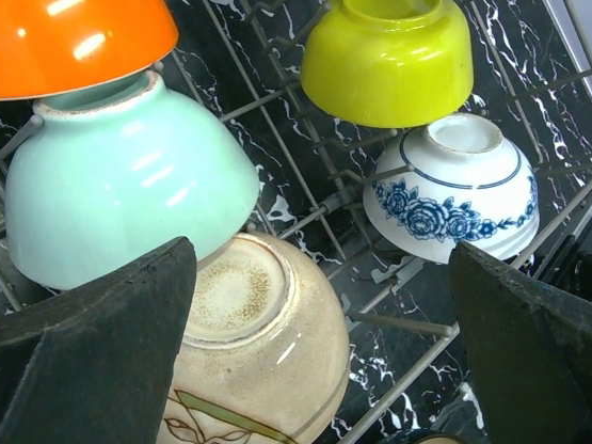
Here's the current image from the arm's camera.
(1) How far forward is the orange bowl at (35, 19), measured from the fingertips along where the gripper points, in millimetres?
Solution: 84 millimetres
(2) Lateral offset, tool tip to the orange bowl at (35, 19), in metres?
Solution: Left 0.112 metres
